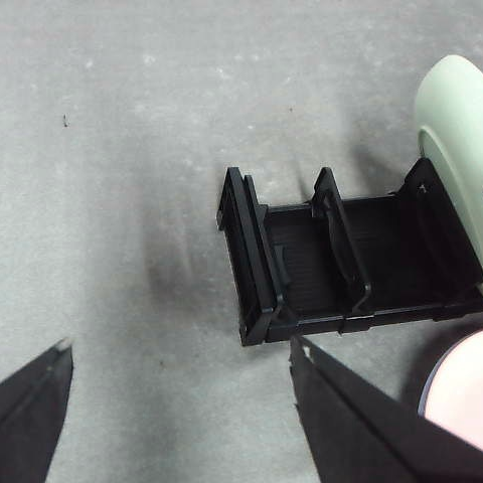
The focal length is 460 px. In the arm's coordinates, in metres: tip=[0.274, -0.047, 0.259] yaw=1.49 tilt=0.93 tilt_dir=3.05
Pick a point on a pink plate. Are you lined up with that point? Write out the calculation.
Pink plate: at (467, 393)
Spot straight below the gripper: (179, 466)
Error right in the image ≈ 0.218 m
Error up in the image ≈ 0.050 m
Image right, in the arm's axes = (cos(yaw), sin(yaw)) = (cos(1.49), sin(1.49)) = (0.081, 0.997)
Image up, in the arm's axes = (-sin(yaw), cos(yaw)) = (-0.997, 0.081)
Move = error right × image right + error up × image up = 0.218 × (0.081, 0.997) + 0.050 × (-0.997, 0.081) = (-0.032, 0.221) m
Goal = tip + move = (0.274, -0.047) + (-0.032, 0.221) = (0.242, 0.174) m
Length of the move = √((-0.032)² + 0.221²) = 0.223 m
Lined up (within 0.02 m)? 0.223 ≥ 0.02, so no
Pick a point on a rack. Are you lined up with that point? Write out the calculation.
Rack: at (306, 262)
Spot straight below the gripper: (179, 466)
Error right in the image ≈ 0.109 m
Error up in the image ≈ 0.159 m
Image right, in the arm's axes = (cos(yaw), sin(yaw)) = (cos(1.49), sin(1.49)) = (0.081, 0.997)
Image up, in the arm's axes = (-sin(yaw), cos(yaw)) = (-0.997, 0.081)
Move = error right × image right + error up × image up = 0.109 × (0.081, 0.997) + 0.159 × (-0.997, 0.081) = (-0.150, 0.122) m
Goal = tip + move = (0.274, -0.047) + (-0.150, 0.122) = (0.124, 0.075) m
Length of the move = √((-0.150)² + 0.122²) = 0.193 m
Lined up (within 0.02 m)? 0.193 ≥ 0.02, so no
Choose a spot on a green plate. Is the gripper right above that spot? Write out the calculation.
Green plate: at (457, 132)
Spot straight below the gripper: (179, 466)
Error right in the image ≈ 0.163 m
Error up in the image ≈ 0.162 m
Image right, in the arm's axes = (cos(yaw), sin(yaw)) = (cos(1.49), sin(1.49)) = (0.081, 0.997)
Image up, in the arm's axes = (-sin(yaw), cos(yaw)) = (-0.997, 0.081)
Move = error right × image right + error up × image up = 0.163 × (0.081, 0.997) + 0.162 × (-0.997, 0.081) = (-0.148, 0.176) m
Goal = tip + move = (0.274, -0.047) + (-0.148, 0.176) = (0.126, 0.129) m
Length of the move = √((-0.148)² + 0.176²) = 0.230 m
Lined up (within 0.02 m)? 0.230 ≥ 0.02, so no
